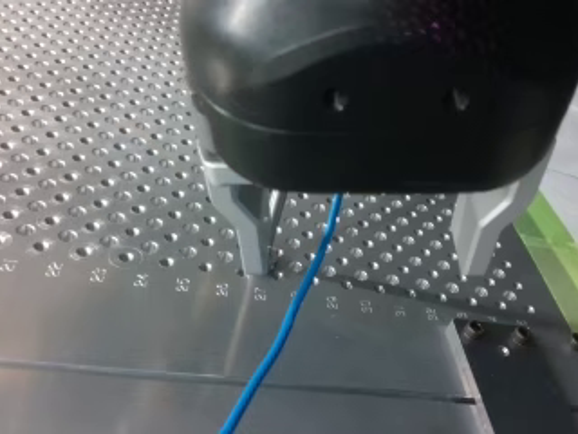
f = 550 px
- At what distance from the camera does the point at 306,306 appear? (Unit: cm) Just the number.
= 29.0
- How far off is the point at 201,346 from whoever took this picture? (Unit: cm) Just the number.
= 25.6
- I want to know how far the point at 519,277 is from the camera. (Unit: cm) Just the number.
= 35.5
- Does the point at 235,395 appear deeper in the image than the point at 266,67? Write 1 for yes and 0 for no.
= 1
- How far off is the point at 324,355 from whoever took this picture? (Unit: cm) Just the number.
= 26.7
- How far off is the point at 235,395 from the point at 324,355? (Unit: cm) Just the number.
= 5.0
